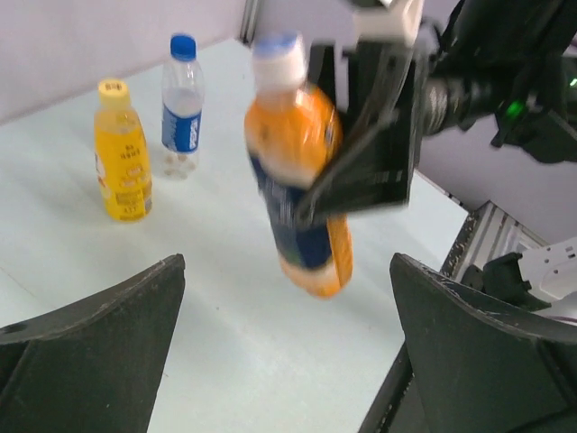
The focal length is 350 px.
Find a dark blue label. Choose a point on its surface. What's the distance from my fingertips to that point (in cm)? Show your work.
Where the fingertips would meet: pixel (287, 261), depth ~ 14.9 cm
Dark blue label: pixel (181, 131), depth ~ 50.4 cm
Ahead = object depth - fingertip depth = 50.4 - 14.9 = 35.5 cm
Right of the fingertips ~ -15.6 cm
Down from the fingertips ~ -14.4 cm
Straight-line distance = sqrt(ahead**2 + right**2 + down**2) = sqrt(35.5**2 + (-15.6)**2 + (-14.4)**2) = 41.4 cm
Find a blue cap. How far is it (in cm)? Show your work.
Position in the image: (183, 44)
Edges: (183, 33), (183, 60)
Span in the image = 60 - 33 = 27 px
Actual span ~ 3.2 cm
Distance = focal length * actual span / span in the image = 350 * 3.2 / 27 = 41.5 cm
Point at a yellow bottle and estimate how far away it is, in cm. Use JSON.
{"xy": [123, 162], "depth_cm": 42.3}
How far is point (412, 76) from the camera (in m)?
0.206
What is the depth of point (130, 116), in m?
0.395
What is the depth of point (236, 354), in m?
0.465
